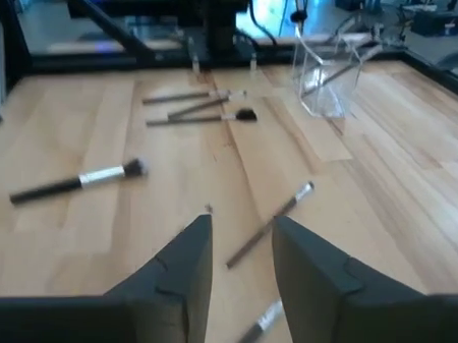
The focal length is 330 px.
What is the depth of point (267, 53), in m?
0.624
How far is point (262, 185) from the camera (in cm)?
35.3
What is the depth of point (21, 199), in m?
0.328
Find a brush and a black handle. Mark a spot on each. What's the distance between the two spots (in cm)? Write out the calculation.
Brush: pixel (131, 170), depth ≈ 36.1 cm
Black handle: pixel (61, 186), depth ≈ 33.8 cm
Difference across the image ≈ 6.9 cm
Depth difference = 36.1 - 33.8 = 2.3 cm
Straight-line distance = sqrt(difference across the image^2 + depth difference^2) = sqrt(6.9^2 + 2.3^2) = 7.3 cm
